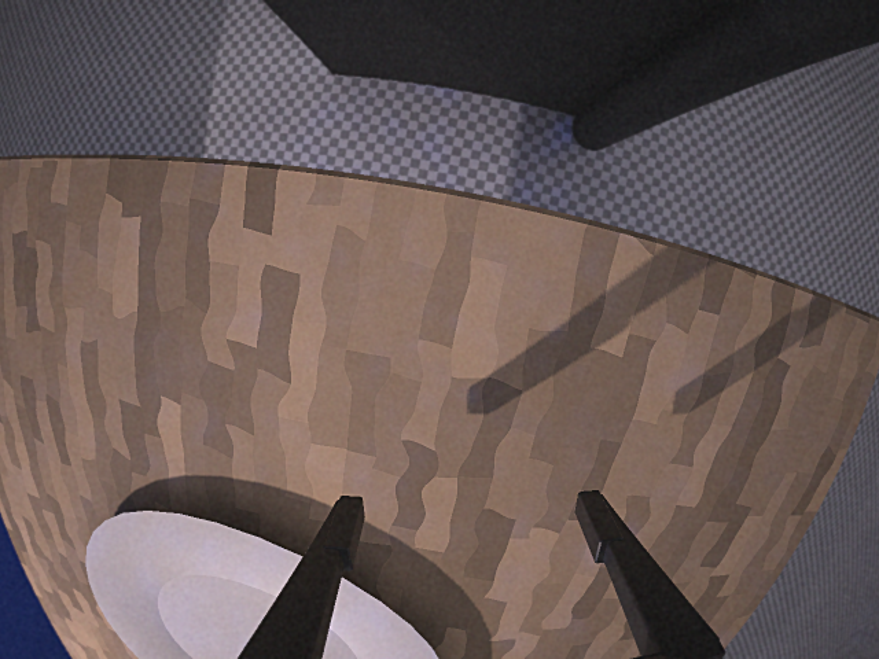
what correction lines the end effector up with the plate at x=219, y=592? horizontal and vertical
Answer:
Move 0.127 m to the left and 0.087 m down to align with the plate.
Is my hand nearer to the point at x=492, y=415 or to the point at x=13, y=238?
Answer:
That's the point at x=492, y=415.
What about the point at x=146, y=250, within 0.091 m of the jaw tips?
Answer:
Nope
What advance is still needed to bring the fingertips level with the plate?
Answer:
That'd be 0.024 m.
